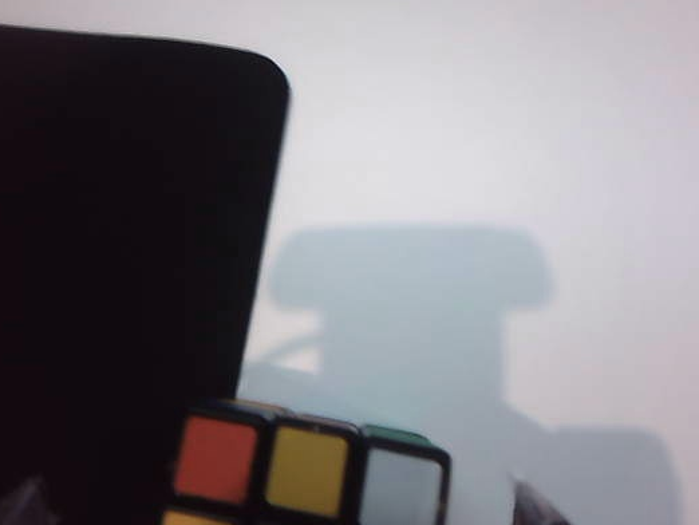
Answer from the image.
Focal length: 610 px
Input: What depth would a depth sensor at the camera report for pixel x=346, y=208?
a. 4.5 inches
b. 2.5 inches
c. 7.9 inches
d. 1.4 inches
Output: c
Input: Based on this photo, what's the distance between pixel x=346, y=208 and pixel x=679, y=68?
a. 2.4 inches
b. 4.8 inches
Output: b
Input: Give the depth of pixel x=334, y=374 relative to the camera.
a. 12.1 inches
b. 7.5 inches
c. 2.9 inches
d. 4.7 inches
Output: b
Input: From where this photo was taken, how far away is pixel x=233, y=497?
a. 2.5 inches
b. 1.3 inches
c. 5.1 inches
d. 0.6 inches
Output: c
